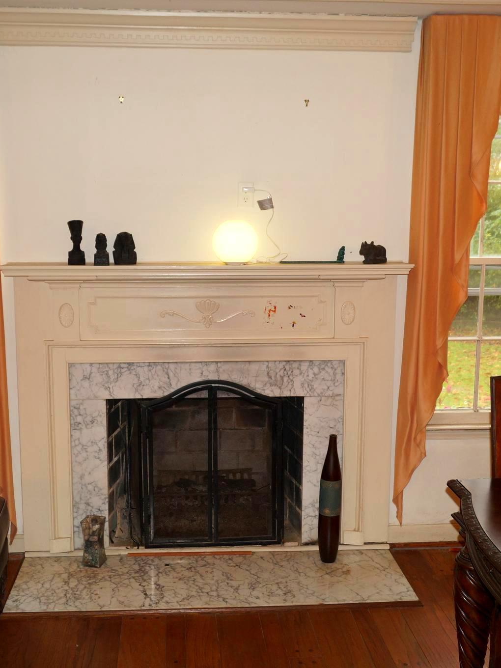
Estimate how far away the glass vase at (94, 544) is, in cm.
345.7
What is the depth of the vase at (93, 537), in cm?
345.7
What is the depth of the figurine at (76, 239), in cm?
324.0
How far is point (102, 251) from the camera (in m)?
3.192
